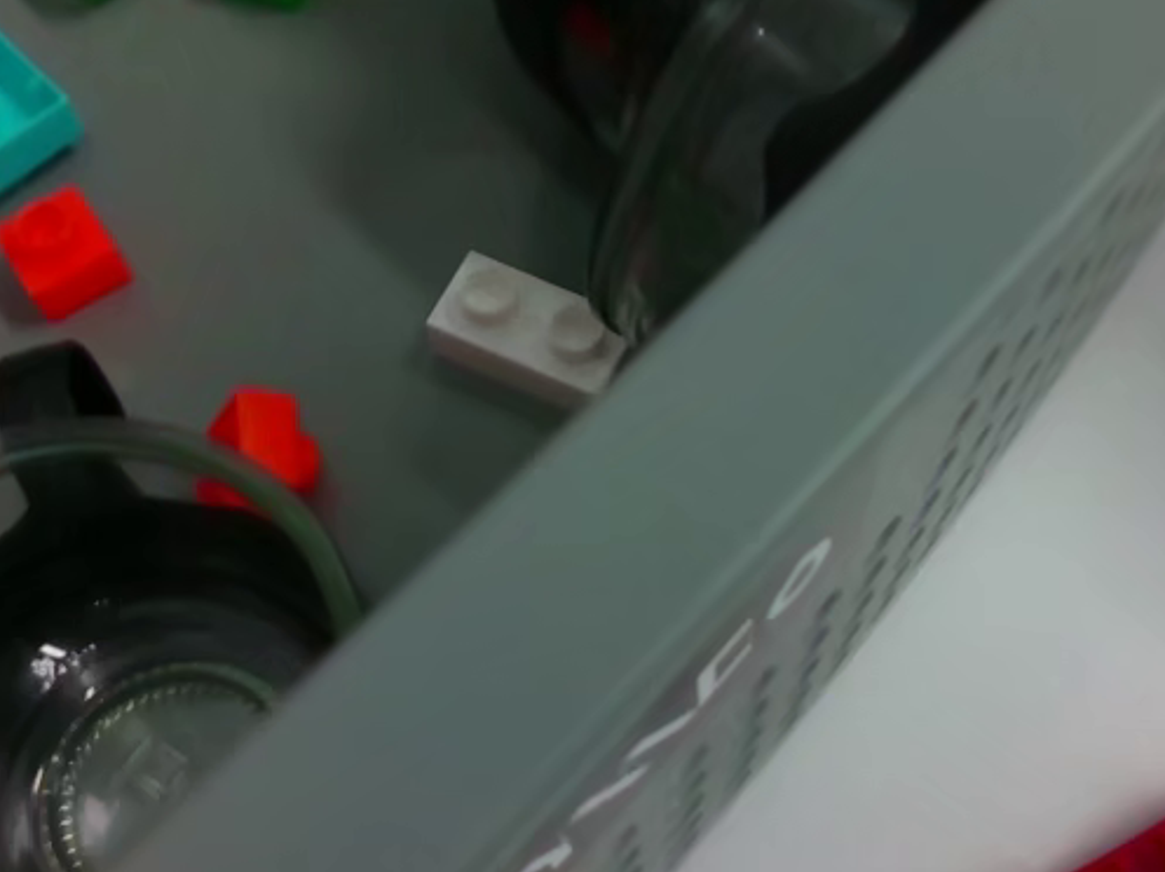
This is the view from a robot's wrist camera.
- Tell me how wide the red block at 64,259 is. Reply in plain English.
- I'd put it at 1.6 cm.
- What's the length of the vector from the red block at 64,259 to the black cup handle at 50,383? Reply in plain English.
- 4.3 cm or so.
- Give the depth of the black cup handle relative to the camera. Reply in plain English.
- Estimated at 20.4 cm.
